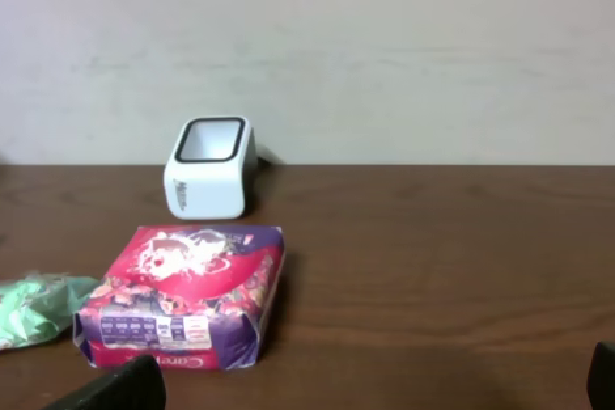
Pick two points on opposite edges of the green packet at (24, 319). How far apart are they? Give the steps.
True size ~ 5.0 cm
Opposite edges: (18, 281), (29, 345)
Size in the image = sqrt((29 - 18)**2 + (345 - 281)**2) = 65 px
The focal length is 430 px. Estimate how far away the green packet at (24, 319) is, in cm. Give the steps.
Depth = focal length * true size / size in the image = 430 * 5.0 / 65 = 33.1 cm
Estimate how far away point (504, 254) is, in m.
0.409
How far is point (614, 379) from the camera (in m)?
0.087
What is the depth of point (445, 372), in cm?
29.3
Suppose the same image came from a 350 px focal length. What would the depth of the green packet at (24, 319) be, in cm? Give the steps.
Depth = focal length * true size / size in the image = 350 * 5.0 / 65 = 26.9 cm
